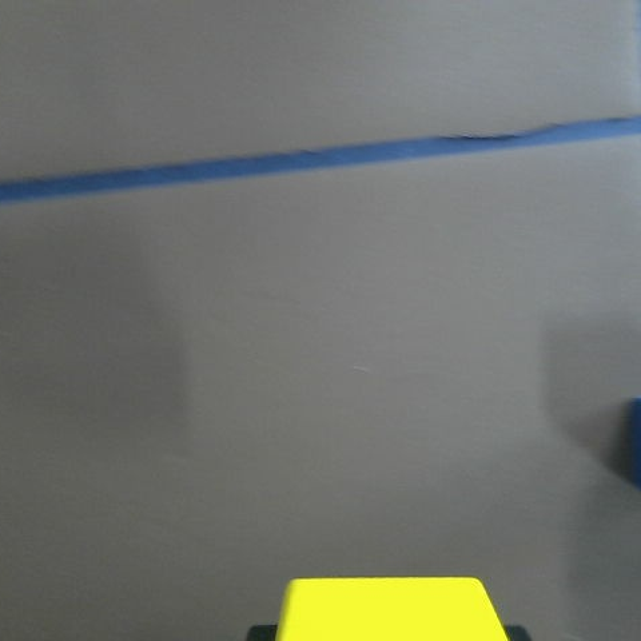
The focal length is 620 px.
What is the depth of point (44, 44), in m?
0.271
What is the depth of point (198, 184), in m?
0.282
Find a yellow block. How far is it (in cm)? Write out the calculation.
Location: (448, 608)
Opposite edges: (282, 608), (493, 608)
Span in pixels = 493 - 282 = 211 px
Actual span ≈ 4.4 cm
Depth = focal length * actual span / span in pixels = 620 * 4.4 / 211 = 12.9 cm
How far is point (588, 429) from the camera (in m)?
0.311
